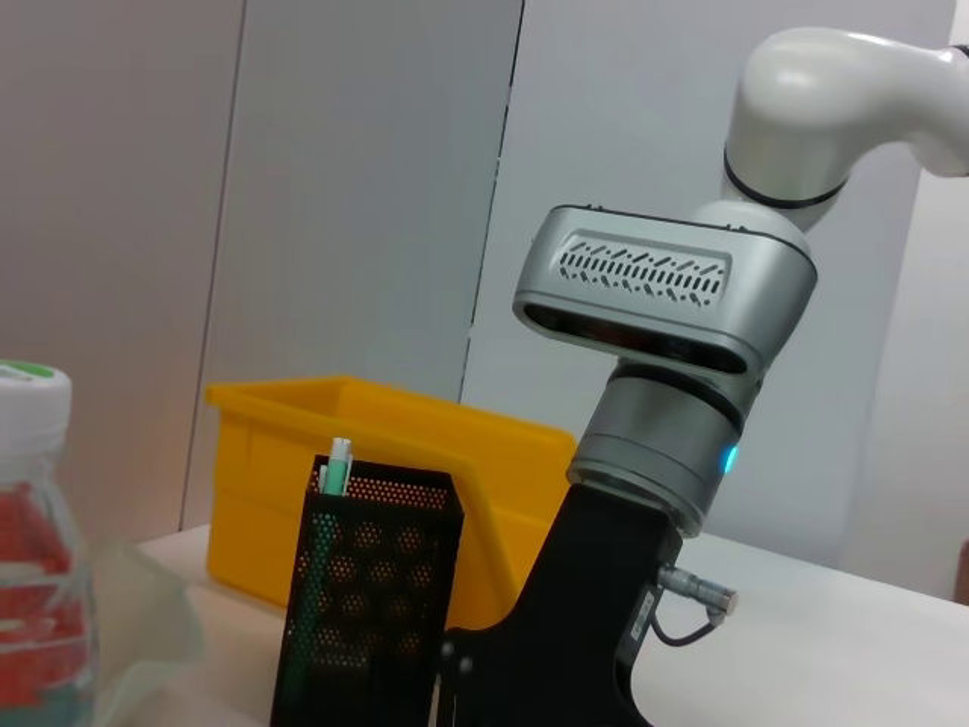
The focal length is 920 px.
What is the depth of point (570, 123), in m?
0.94
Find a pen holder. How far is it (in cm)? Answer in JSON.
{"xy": [367, 599], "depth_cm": 41.3}
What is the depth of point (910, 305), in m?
2.50
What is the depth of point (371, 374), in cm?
83.1
